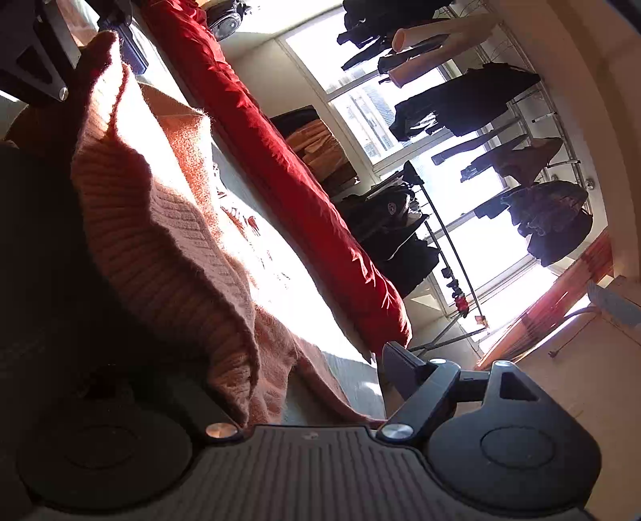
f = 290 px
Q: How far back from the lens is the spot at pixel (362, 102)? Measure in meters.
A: 2.29 meters
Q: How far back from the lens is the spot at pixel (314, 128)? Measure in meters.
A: 1.78 meters
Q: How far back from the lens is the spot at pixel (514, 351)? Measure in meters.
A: 1.61 meters
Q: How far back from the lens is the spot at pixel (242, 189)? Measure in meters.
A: 0.66 meters
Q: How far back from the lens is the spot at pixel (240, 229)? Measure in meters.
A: 0.48 meters
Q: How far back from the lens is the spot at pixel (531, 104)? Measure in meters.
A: 1.53 meters
